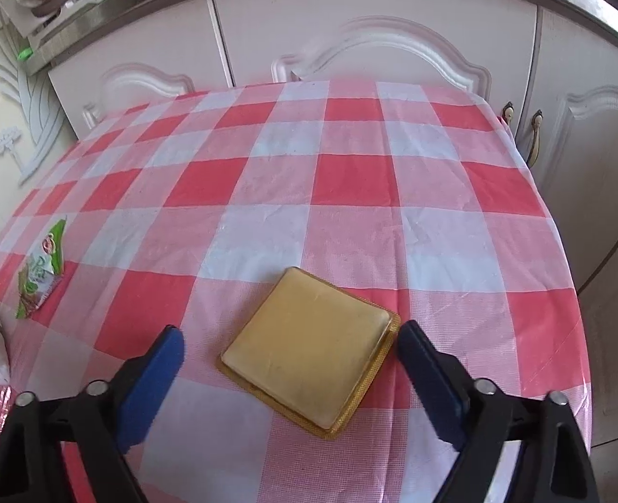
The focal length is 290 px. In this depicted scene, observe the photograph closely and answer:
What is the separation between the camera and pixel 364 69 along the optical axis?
12.07 inches

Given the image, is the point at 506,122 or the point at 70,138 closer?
the point at 506,122

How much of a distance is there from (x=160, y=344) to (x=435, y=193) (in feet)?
0.569

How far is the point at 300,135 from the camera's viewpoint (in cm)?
23.3

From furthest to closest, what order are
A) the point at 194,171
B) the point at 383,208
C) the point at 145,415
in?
the point at 194,171
the point at 383,208
the point at 145,415

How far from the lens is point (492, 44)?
0.234 m

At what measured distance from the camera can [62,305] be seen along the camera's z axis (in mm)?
147

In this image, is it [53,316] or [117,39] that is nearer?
[53,316]

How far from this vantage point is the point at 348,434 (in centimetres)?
9.7

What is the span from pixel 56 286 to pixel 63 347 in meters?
0.059

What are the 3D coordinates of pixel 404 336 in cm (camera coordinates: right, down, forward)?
(3.8, 3.4, 10.8)

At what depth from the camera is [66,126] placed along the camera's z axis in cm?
46.3

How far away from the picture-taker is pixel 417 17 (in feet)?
0.782

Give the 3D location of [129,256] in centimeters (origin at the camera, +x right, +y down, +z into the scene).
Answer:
(-11.9, 0.4, 16.8)

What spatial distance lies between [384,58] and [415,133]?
5.94 inches

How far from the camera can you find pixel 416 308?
5.05 inches

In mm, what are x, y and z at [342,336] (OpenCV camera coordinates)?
(14, 35, 116)

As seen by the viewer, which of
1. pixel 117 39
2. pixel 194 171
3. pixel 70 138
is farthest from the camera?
pixel 70 138

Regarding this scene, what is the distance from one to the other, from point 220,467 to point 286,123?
0.856ft

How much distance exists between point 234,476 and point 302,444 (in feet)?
0.104

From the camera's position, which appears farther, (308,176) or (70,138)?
(70,138)

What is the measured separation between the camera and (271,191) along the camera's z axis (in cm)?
18.9

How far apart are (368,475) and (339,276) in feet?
0.307
